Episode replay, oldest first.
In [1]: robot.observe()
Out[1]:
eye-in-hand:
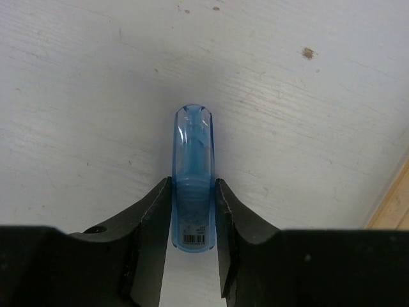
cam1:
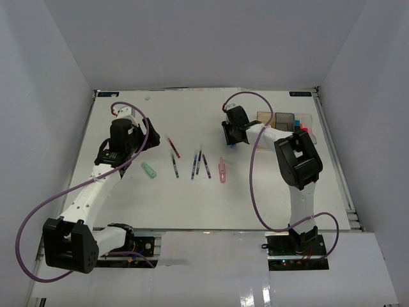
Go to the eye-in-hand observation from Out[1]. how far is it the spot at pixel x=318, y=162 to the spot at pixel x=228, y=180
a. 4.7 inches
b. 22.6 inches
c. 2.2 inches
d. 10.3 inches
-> c
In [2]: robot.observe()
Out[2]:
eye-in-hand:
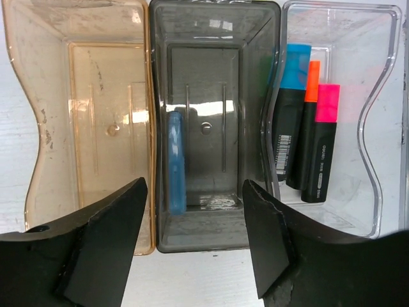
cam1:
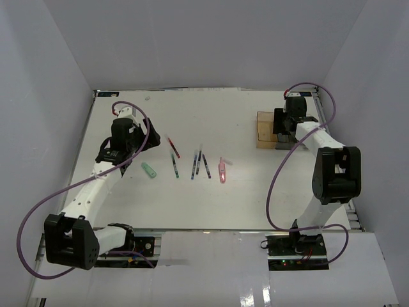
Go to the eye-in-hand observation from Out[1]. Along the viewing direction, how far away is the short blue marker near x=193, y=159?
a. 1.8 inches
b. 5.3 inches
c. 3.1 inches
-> b
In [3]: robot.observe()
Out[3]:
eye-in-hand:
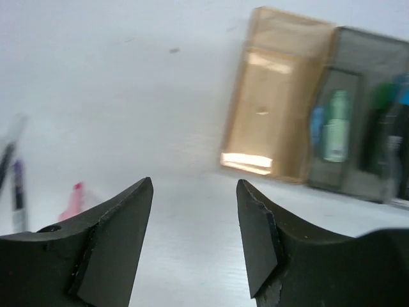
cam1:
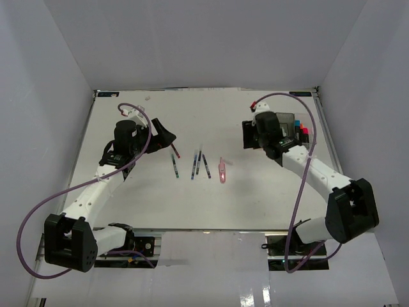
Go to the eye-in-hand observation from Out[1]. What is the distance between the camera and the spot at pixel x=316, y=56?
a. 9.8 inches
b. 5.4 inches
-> b
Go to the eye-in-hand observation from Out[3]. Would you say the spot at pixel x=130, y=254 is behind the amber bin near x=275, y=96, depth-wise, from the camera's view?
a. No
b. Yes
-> a
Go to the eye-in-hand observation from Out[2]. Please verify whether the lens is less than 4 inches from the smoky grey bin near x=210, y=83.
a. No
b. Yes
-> a
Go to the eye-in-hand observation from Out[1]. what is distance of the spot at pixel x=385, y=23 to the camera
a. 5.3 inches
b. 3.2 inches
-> a
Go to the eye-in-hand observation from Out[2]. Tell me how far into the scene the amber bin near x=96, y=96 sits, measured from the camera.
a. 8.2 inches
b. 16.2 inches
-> a
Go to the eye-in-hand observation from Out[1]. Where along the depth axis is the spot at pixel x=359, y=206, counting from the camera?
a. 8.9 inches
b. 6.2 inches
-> b
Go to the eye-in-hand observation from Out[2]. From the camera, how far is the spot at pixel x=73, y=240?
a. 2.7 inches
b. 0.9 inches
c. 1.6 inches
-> a
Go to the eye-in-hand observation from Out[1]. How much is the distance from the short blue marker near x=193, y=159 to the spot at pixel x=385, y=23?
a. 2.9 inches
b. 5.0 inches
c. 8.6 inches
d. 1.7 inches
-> b
